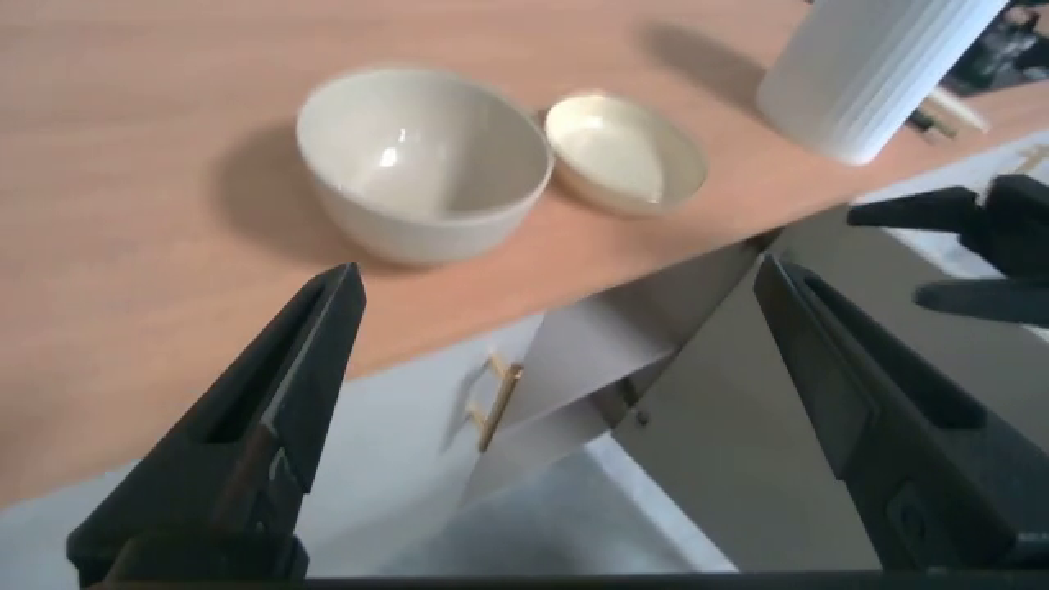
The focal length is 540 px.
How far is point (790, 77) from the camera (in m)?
0.480
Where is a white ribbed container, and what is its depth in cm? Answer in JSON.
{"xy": [876, 66], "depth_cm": 41.4}
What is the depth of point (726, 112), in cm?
51.0
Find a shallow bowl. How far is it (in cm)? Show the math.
Pixel: (625, 151)
Edges: (545, 124), (697, 189)
Size in pixels = √((697 − 545)² + (189 − 124)²) = 165 px
Actual size ≈ 12.0 cm
Distance = focal length × actual size / size in pixels = 540 × 12.0 / 165 = 39.3 cm
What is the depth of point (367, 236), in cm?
25.3
